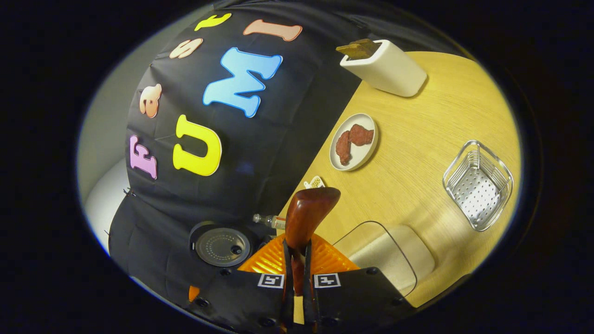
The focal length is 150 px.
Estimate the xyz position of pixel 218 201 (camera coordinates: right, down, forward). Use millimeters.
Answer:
(-494, 218, 797)

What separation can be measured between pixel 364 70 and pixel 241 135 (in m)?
0.605

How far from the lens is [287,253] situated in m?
0.093

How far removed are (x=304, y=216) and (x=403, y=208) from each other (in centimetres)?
26.1

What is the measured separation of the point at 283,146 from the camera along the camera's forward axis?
28.30 inches

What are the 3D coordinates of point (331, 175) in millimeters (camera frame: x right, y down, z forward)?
(119, 23, 531)

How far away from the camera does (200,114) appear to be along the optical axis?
57.0 centimetres

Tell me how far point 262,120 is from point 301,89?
249mm

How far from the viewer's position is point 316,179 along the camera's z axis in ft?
1.992

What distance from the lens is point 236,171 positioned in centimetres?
74.1

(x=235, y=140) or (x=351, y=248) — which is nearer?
(x=351, y=248)

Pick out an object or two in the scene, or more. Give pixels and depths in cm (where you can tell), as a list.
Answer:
- white chopstick holder (385, 67)
- wooden spoon (306, 213): 8.1 cm
- wire basket (478, 185)
- pale wooden worktop (417, 153): 23.2 cm

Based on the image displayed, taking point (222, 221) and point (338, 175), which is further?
point (222, 221)

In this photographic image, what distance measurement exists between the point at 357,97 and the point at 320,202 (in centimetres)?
59.5

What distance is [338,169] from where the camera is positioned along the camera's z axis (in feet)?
1.466

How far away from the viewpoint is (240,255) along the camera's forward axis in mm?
427

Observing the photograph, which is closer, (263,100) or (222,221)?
(263,100)

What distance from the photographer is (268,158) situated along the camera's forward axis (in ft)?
2.420
